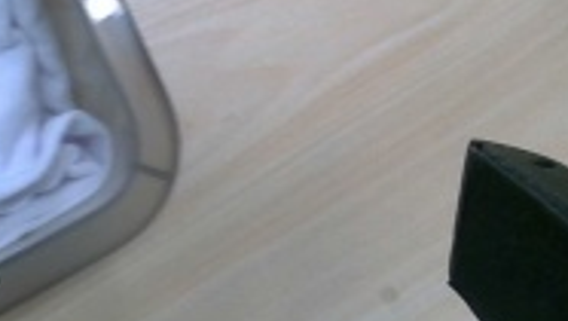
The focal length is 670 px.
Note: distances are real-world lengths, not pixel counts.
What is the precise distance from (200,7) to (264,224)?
7.8 cm

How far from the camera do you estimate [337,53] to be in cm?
24.6

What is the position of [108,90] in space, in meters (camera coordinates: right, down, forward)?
(-0.038, -0.015, 0.138)

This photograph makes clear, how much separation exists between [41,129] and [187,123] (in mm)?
73

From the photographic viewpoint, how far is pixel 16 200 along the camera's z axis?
147 millimetres

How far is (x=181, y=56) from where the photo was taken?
223 millimetres

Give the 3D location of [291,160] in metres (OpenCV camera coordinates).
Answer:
(0.001, 0.000, 0.236)

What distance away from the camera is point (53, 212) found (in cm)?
14.8

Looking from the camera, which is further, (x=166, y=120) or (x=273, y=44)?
(x=273, y=44)

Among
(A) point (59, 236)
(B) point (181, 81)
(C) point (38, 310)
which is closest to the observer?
(A) point (59, 236)

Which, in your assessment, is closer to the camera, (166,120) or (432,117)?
(166,120)

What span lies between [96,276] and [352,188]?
0.096 meters

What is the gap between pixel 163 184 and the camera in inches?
5.40

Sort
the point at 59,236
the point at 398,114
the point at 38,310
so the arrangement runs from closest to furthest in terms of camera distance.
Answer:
the point at 59,236, the point at 38,310, the point at 398,114

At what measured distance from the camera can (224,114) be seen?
227mm

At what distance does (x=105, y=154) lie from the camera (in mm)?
152

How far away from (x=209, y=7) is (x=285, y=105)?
4.3 centimetres

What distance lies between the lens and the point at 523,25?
0.909 ft

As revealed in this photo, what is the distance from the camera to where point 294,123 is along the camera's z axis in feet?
0.780

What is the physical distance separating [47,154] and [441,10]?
6.71 inches

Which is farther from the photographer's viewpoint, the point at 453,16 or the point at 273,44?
the point at 453,16

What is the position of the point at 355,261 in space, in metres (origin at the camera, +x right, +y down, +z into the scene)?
(0.024, 0.035, 0.243)

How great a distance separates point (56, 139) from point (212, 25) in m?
0.094
